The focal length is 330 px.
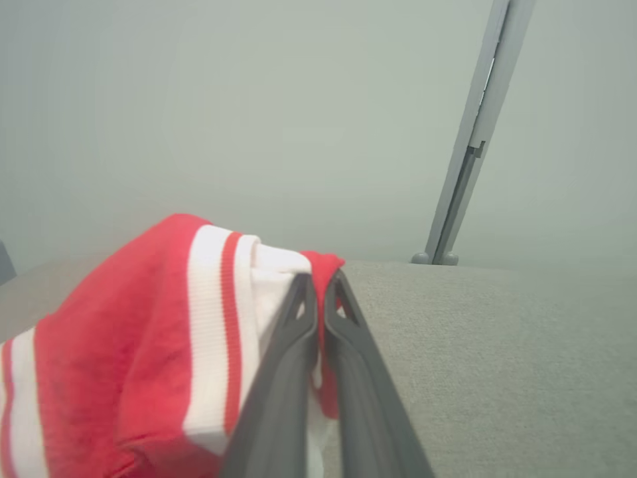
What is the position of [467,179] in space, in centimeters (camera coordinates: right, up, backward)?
(32.1, 12.8, -70.2)

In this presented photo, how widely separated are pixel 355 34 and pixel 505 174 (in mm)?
420

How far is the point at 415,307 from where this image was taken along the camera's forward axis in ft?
1.186

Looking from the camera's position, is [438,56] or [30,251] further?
[30,251]

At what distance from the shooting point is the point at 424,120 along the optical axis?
63.4 cm

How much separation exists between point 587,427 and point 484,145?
563 mm

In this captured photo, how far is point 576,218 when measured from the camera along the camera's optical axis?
2.436ft

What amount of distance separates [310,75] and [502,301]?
1.571 feet

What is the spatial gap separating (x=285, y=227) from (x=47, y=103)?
0.480 meters

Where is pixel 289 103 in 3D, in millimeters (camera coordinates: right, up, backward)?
(-53, 247, -605)

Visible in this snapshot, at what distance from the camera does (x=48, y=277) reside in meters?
0.388

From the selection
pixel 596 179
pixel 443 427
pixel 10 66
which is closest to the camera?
pixel 443 427

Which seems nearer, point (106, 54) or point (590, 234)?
point (106, 54)

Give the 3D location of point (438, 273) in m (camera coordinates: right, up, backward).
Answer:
(0.167, -0.048, -0.448)

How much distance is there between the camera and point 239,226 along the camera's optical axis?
2.312 feet

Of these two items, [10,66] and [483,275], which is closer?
[483,275]

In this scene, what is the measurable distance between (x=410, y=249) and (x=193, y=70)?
0.569m

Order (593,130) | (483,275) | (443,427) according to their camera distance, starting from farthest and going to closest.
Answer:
(593,130), (483,275), (443,427)

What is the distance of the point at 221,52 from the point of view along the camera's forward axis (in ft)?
1.841

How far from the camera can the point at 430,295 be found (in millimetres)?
389

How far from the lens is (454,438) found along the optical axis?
0.223 metres

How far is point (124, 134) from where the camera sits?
0.608 m

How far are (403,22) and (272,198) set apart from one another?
39.4 centimetres
